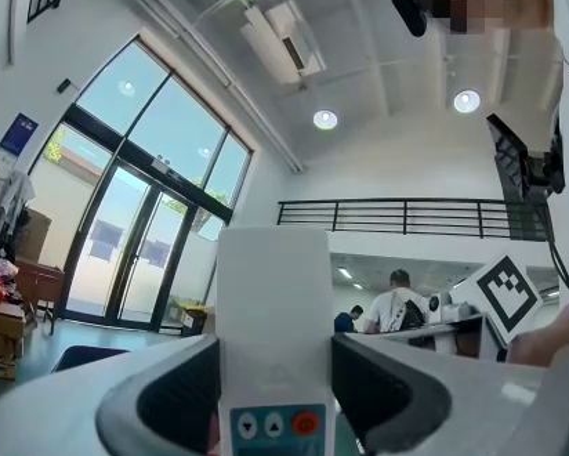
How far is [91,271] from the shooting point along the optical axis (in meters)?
2.068

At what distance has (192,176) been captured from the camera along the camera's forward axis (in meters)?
3.437

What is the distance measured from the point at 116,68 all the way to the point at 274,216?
4180mm

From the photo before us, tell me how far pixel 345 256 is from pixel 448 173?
8.742 ft

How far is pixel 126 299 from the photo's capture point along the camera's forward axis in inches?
96.52

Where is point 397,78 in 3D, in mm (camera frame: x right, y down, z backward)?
(2384, -3126, -3557)

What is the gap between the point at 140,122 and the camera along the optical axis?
8.333 feet

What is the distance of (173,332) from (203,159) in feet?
10.275

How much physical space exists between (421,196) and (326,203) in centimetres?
196.0

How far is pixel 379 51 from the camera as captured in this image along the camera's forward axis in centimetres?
314.8

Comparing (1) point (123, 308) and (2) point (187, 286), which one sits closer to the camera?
(1) point (123, 308)

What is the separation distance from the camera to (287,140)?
5116 mm

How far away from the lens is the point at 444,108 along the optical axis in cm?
377.0

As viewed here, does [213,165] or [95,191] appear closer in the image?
[95,191]

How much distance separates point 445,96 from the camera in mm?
3459

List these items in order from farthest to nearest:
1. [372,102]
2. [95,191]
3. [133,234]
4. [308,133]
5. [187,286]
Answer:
[308,133] > [372,102] > [187,286] > [133,234] > [95,191]

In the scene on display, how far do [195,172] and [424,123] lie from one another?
502.1cm

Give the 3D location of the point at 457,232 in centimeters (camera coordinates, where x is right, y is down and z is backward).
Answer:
(310.4, 7.8, -316.6)

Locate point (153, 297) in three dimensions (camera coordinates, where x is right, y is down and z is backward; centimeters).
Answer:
(-203.4, 109.8, -282.5)

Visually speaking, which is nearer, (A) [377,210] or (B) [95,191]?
(B) [95,191]

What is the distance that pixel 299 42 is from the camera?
253.5 centimetres

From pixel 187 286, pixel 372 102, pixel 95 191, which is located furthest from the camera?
pixel 372 102

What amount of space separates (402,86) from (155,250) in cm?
573.2
